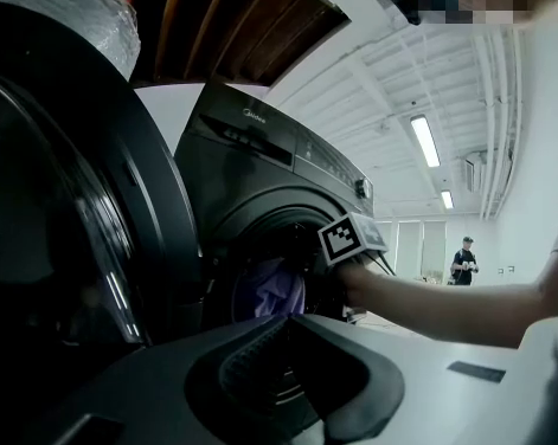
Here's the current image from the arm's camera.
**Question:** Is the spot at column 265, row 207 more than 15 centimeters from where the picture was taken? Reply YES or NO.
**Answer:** YES

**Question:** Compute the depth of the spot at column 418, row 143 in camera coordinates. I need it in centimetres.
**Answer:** Roughly 224 centimeters.

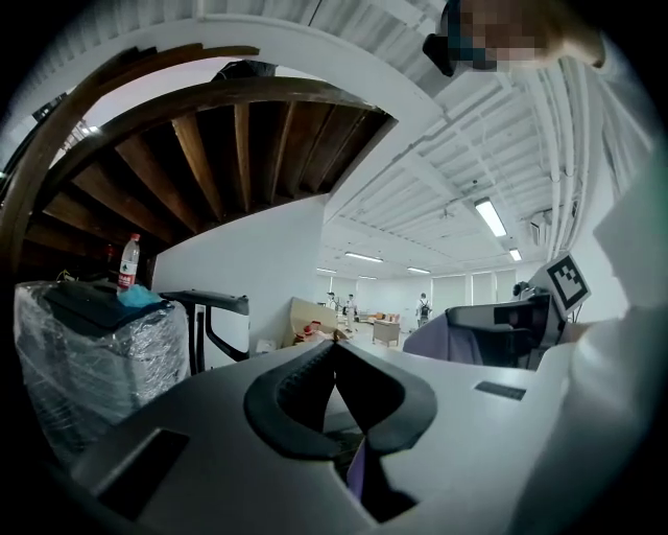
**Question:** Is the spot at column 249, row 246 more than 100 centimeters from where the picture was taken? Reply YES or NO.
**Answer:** YES

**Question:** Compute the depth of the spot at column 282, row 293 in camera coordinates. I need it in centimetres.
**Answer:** Roughly 163 centimeters.

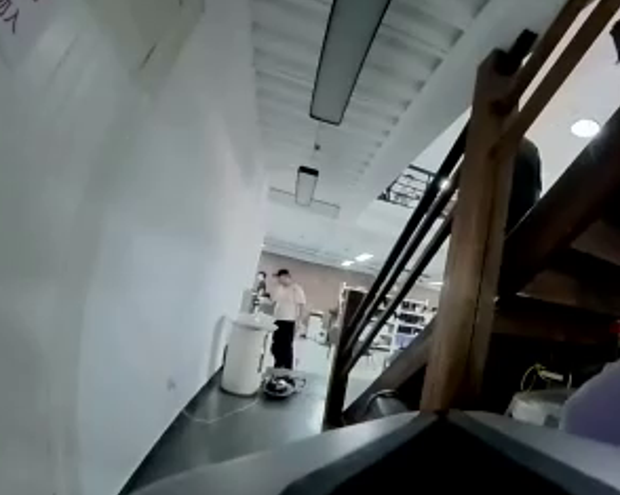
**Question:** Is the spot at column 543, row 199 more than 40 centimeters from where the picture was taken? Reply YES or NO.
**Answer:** YES

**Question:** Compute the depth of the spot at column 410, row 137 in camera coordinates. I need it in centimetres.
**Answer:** Roughly 220 centimeters.

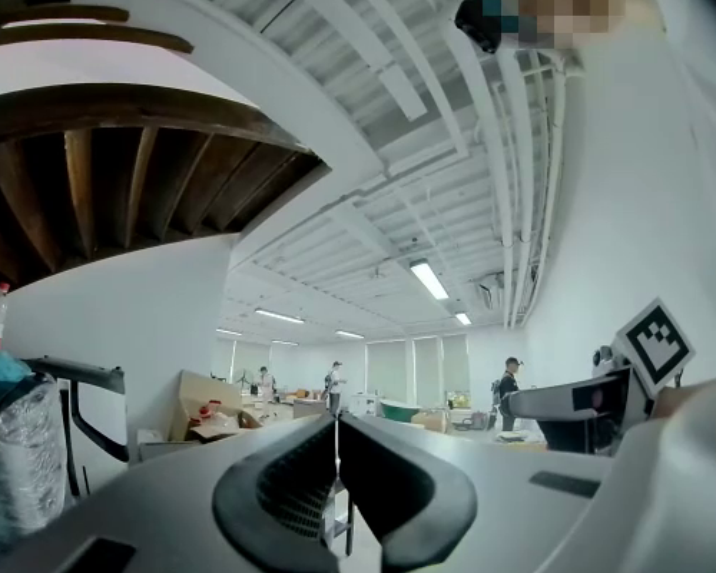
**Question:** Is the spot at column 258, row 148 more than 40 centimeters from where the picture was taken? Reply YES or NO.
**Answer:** YES

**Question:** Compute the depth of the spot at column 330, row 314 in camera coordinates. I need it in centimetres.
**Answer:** Roughly 469 centimeters.

